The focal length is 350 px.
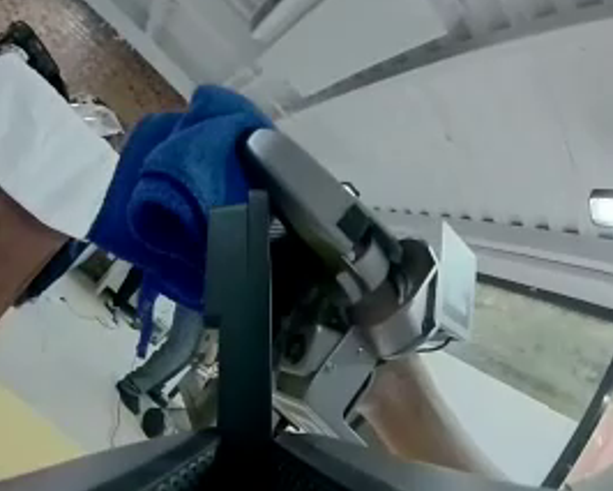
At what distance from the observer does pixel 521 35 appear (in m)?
1.511

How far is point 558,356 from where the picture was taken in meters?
2.394

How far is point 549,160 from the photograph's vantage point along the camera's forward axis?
2.134 m

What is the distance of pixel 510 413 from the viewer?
2347mm

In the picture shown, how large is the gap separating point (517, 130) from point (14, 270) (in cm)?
268.9

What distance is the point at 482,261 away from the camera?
10.312 ft

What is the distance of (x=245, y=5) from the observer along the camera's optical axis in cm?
270.2

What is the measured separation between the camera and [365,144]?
340.0cm

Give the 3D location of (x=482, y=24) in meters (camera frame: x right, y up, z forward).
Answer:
(1.012, 1.220, 1.727)

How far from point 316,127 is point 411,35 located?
1999mm

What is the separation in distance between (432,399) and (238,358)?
186 mm

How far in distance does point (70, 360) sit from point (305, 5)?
278.8 centimetres

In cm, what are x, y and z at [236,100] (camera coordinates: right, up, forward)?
(-3.6, 7.9, 17.9)

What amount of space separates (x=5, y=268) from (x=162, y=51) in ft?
13.794

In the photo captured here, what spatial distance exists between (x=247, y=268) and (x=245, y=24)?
354.8 cm

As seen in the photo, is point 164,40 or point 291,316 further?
point 164,40

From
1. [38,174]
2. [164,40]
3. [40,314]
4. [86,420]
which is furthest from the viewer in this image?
[164,40]

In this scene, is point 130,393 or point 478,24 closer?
point 478,24

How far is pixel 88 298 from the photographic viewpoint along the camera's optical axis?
9.691ft

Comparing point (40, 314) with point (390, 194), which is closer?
point (40, 314)

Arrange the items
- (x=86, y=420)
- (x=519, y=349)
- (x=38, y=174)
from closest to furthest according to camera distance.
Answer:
(x=38, y=174)
(x=86, y=420)
(x=519, y=349)

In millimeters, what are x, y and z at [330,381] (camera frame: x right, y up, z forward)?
(15, -74, 183)

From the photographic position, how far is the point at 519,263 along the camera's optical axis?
2768 millimetres
